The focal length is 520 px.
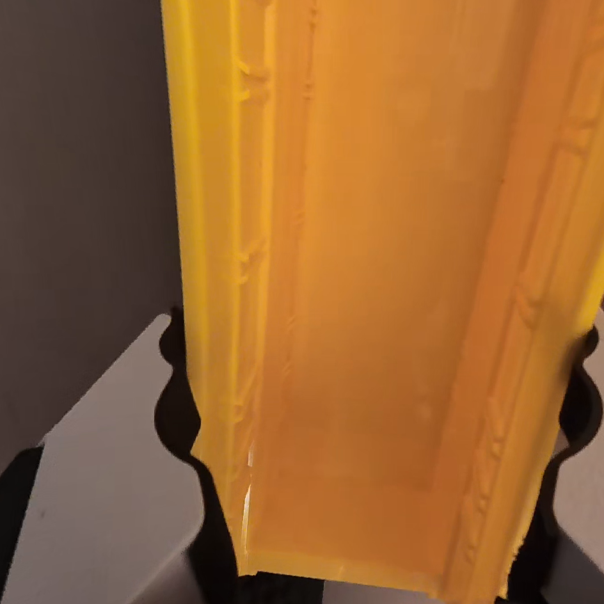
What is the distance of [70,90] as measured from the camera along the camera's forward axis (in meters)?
0.272

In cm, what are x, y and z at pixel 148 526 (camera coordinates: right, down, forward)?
(-2.0, 3.2, 7.4)

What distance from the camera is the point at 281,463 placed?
25.7 centimetres

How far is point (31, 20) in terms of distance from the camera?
0.868 ft

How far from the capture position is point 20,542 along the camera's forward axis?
0.074 m

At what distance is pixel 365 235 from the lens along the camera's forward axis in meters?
0.227

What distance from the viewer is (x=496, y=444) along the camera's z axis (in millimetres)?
157

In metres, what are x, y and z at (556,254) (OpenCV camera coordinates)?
(0.069, -0.012, 0.129)

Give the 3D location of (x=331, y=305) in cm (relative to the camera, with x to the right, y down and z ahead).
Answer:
(1.6, 0.3, 24.1)

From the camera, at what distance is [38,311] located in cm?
32.0

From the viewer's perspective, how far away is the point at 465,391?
0.216 meters

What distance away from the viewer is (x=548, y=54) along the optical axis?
0.558 feet
